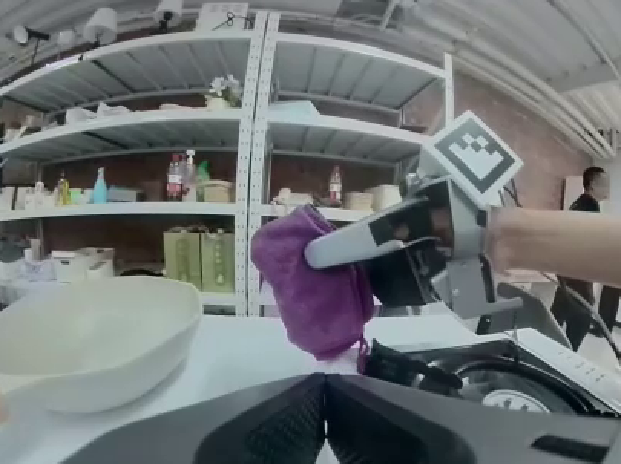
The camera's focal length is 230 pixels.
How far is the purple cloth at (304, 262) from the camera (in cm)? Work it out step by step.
Real size ≈ 13.1 cm
Edges: (282, 217), (347, 347)
Size in the image = sqrt((347 - 282)^2 + (347 - 217)^2) = 145 px
Distance = focal length * real size / size in the image = 230 * 13.1 / 145 = 20.8 cm
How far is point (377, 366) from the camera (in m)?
0.198
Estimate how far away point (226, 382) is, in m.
0.272
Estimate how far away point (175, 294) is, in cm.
35.8
